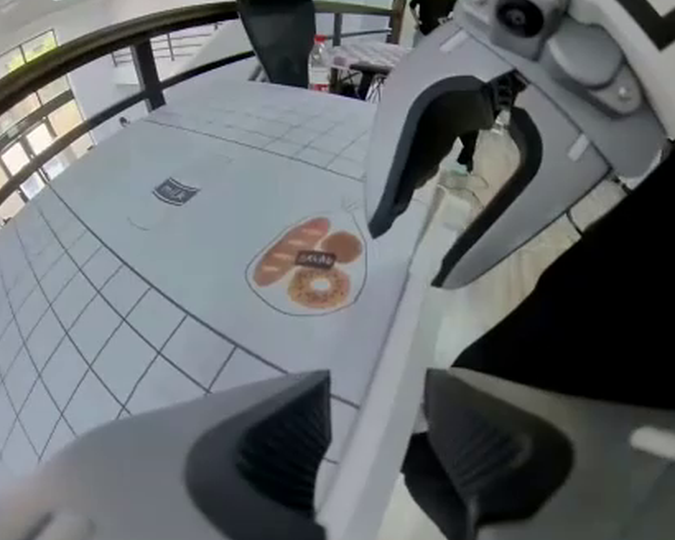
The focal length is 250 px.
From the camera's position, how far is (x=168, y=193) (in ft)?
1.162

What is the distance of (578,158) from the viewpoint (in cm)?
7.8

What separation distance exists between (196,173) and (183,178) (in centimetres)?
2.4

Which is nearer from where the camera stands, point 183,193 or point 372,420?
point 372,420

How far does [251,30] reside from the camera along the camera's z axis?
0.586m

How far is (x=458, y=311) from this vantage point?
3.442 feet

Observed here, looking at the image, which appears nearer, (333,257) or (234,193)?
(333,257)

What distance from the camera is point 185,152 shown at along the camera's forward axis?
0.420 metres

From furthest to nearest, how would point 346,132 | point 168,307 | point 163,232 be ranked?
1. point 346,132
2. point 163,232
3. point 168,307

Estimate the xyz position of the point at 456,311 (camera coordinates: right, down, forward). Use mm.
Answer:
(542, 202, 1053)

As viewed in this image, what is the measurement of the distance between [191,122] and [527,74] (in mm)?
658

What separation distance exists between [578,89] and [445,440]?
0.155 m

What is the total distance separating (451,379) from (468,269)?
0.223 ft

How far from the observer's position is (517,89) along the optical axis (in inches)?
3.34

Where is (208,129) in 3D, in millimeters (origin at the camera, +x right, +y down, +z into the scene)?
(-293, -301, 474)

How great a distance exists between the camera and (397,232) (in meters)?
0.324

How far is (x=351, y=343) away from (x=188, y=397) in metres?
0.163

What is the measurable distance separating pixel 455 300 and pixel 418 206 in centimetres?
87.7

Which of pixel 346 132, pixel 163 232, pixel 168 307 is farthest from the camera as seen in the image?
pixel 346 132

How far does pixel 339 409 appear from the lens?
0.208 metres

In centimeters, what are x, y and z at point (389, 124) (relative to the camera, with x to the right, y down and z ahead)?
(2.6, -7.7, 11.6)

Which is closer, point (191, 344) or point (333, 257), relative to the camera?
point (191, 344)

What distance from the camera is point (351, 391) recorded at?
0.217 m
